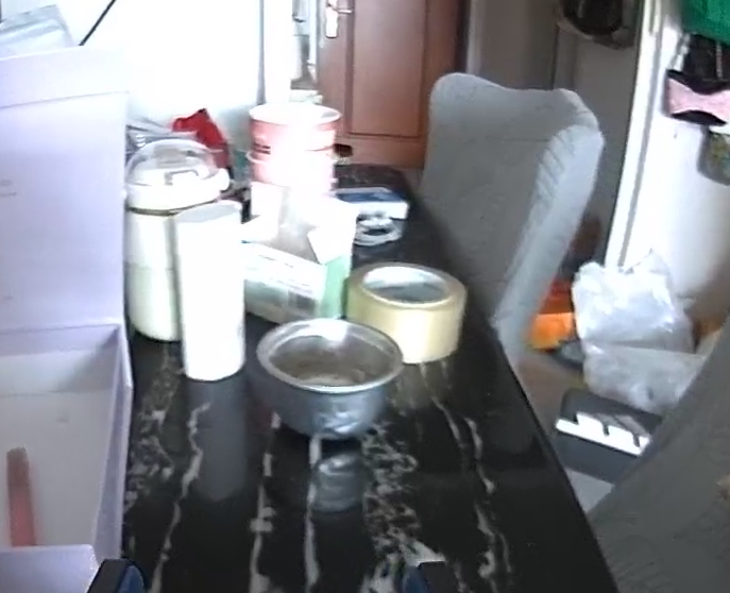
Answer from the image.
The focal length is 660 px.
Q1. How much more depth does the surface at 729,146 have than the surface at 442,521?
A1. 1420 mm

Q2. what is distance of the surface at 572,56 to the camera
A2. 2654 mm

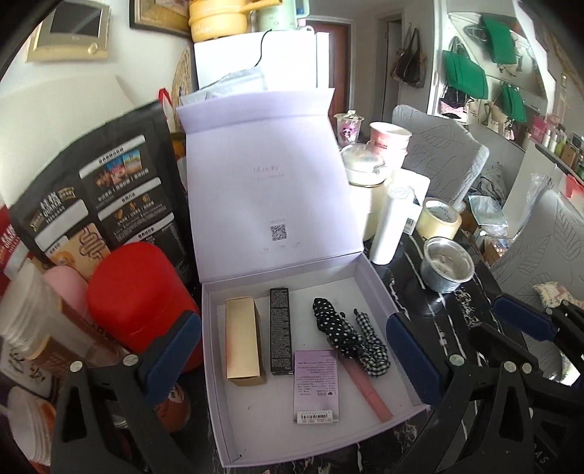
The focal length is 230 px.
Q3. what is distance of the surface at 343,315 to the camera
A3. 277 mm

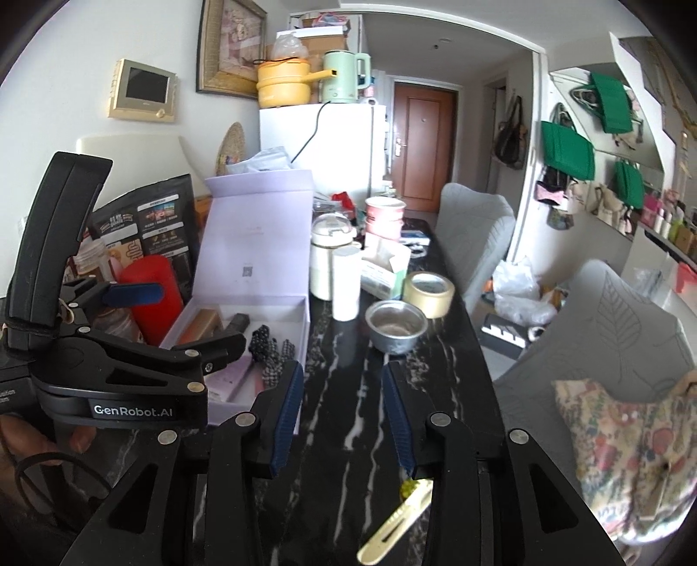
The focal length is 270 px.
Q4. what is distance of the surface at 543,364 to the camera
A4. 410 mm

